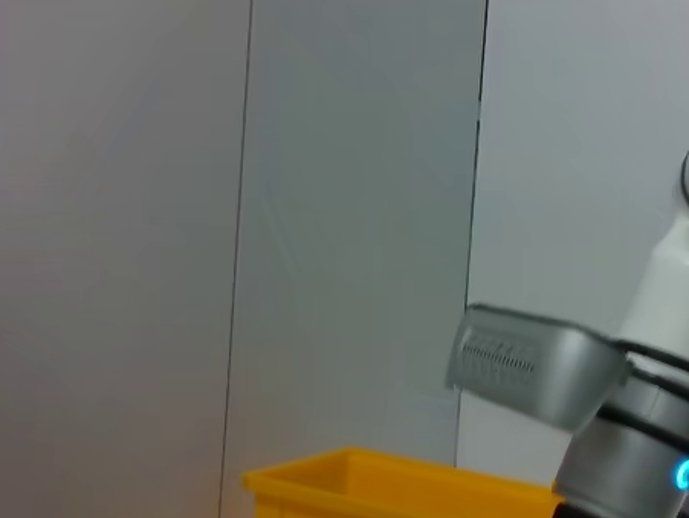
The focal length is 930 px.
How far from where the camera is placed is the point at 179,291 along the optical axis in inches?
26.28

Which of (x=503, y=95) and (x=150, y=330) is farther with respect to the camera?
(x=503, y=95)

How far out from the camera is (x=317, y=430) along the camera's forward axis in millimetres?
823

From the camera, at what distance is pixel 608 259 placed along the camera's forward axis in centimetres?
98.5

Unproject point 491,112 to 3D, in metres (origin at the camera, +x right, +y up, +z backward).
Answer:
(0.165, 0.166, -1.053)

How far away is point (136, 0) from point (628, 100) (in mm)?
563

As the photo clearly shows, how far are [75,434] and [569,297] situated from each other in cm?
58.4

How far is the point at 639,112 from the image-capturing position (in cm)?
97.4

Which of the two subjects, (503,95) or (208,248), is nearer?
(208,248)

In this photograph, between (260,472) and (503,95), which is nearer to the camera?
(260,472)

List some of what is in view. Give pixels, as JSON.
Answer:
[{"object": "bin", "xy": [387, 492]}]

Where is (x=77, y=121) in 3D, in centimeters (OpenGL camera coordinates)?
(-16.6, 8.6, -58.4)

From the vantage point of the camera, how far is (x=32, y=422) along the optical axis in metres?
0.571

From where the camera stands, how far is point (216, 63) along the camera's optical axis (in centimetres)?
68.5

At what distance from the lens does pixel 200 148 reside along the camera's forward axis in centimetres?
67.6

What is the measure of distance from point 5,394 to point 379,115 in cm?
45.5

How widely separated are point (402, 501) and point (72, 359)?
0.954 ft

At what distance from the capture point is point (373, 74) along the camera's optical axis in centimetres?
86.4
